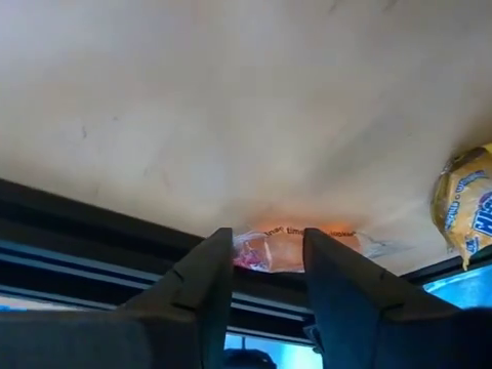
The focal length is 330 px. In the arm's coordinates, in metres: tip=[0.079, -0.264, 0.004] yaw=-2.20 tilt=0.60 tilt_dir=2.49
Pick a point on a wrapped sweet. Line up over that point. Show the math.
Wrapped sweet: pixel (271, 249)
Spot straight below the gripper: (270, 203)
Error right in the picture ≈ -0.001 m
Error up in the picture ≈ -0.009 m
Picture right, in the arm's axes = (cos(yaw), sin(yaw)) = (cos(-2.20), sin(-2.20)) = (-0.589, -0.808)
Picture up, in the arm's axes = (-sin(yaw), cos(yaw)) = (0.808, -0.589)
Move = error right · picture right + error up · picture up = -0.001 · (-0.589, -0.808) + (-0.009) · (0.808, -0.589) = (-0.007, 0.006) m
New position = tip + move = (0.079, -0.264) + (-0.007, 0.006) = (0.072, -0.258) m
Length of the move = √((-0.007)² + 0.006²) = 0.009 m
Lined up to begin with (within 0.02 m)? 0.009 < 0.02, so yes
